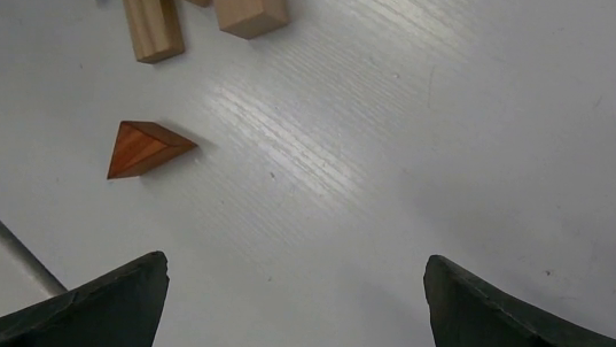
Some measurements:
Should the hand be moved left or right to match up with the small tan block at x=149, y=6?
left

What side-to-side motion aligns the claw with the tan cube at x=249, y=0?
left by 2.8 cm

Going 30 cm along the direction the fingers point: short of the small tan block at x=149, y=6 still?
no

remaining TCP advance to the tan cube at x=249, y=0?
15.4 cm

